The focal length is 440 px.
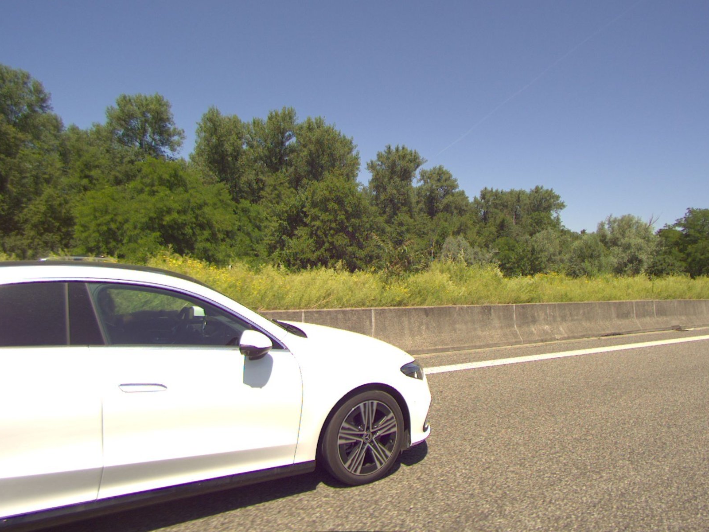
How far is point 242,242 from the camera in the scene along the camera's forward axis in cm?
4522

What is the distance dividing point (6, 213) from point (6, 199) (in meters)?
1.51

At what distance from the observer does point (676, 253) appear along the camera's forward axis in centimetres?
7298

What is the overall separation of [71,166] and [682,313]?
2884 inches

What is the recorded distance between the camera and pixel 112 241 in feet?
103

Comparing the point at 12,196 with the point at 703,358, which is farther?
the point at 12,196

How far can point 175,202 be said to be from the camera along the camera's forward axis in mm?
32526

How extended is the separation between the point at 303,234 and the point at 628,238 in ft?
230

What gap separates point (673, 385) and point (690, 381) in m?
0.48

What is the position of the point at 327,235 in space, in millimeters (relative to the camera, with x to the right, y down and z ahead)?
(-2086, -2304, 33872)

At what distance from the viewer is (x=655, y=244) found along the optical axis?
252ft

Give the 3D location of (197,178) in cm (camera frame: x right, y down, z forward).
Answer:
(-1343, -722, 3748)

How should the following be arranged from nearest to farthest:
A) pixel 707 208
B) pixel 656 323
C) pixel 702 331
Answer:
pixel 702 331, pixel 656 323, pixel 707 208

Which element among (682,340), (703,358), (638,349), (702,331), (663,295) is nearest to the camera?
(703,358)

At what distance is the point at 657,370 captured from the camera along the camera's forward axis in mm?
6691

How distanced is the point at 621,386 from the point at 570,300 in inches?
215

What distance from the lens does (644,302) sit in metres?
12.6

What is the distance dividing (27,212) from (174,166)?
2338 centimetres

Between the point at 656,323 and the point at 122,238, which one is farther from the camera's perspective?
the point at 122,238

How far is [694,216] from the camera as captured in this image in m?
71.0

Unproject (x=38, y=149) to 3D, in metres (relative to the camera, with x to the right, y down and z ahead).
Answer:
(-35.92, -12.73, 49.83)

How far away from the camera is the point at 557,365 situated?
22.4 ft

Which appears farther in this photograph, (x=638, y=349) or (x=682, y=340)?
(x=682, y=340)
